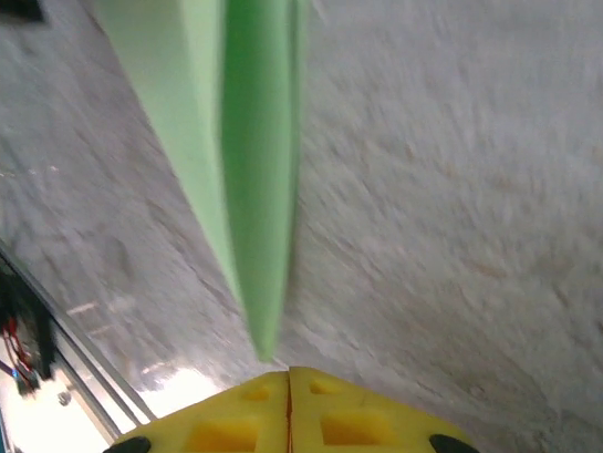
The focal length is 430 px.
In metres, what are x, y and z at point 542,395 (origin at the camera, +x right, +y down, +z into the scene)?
(0.044, 0.031, 0.080)

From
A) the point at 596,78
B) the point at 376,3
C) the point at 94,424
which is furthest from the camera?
the point at 94,424

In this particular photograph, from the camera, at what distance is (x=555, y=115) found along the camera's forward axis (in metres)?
0.069

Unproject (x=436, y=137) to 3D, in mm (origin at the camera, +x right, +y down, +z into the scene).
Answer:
(26, -17, 83)

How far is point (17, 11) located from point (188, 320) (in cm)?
12.2

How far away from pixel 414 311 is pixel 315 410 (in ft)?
0.114

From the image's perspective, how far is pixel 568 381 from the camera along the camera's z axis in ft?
0.252

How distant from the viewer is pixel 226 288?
0.478 feet

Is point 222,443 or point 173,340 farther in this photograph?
point 173,340

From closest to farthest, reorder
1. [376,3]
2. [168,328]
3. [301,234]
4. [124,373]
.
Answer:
[376,3] → [301,234] → [168,328] → [124,373]

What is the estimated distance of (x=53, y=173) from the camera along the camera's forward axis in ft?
0.806

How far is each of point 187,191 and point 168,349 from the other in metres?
0.079

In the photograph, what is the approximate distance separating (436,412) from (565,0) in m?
0.082

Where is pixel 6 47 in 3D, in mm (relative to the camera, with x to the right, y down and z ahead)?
(-182, -111, 257)

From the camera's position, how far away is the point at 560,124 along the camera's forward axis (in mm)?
69

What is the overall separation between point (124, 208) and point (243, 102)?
4.19 inches

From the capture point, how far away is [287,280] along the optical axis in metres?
0.123

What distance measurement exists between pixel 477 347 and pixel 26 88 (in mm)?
276

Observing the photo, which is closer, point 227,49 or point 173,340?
point 227,49

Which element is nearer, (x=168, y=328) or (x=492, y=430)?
(x=492, y=430)

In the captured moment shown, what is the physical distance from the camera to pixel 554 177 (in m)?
0.071

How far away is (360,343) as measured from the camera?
0.109 meters

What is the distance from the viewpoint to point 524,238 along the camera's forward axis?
7.6cm
